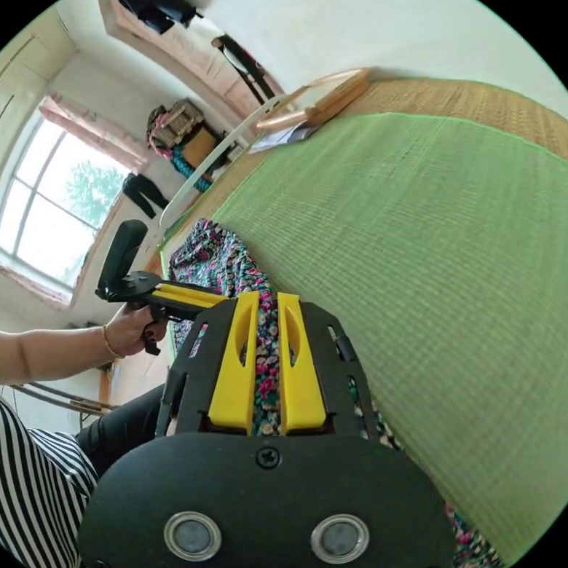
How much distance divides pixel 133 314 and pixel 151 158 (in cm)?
298.6

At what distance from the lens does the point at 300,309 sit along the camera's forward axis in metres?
0.105

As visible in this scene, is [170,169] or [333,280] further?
[170,169]

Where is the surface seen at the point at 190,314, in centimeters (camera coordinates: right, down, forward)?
(-11.3, 3.6, 23.3)

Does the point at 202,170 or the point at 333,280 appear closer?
the point at 333,280

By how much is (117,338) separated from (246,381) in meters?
0.294

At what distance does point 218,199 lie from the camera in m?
0.660

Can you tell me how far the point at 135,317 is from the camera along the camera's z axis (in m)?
0.235

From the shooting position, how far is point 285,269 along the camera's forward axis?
0.318 m

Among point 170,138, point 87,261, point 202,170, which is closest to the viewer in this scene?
point 202,170

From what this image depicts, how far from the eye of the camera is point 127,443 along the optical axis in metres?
0.248

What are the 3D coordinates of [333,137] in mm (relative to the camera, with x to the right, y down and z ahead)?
(125, -360, 434)

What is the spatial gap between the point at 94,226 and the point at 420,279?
3699mm

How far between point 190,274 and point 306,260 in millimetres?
317

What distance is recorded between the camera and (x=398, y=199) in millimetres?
253

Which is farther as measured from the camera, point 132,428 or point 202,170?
point 202,170

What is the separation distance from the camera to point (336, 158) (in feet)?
1.257

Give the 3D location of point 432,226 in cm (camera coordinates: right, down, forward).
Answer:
(17.7, -7.2, 20.8)

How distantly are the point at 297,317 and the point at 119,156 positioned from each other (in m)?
3.207

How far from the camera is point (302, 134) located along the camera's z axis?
1.649ft

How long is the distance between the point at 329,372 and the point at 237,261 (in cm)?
30.4

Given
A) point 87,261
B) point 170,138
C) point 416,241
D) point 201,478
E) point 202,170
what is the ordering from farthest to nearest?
point 87,261
point 170,138
point 202,170
point 416,241
point 201,478

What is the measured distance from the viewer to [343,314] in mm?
230
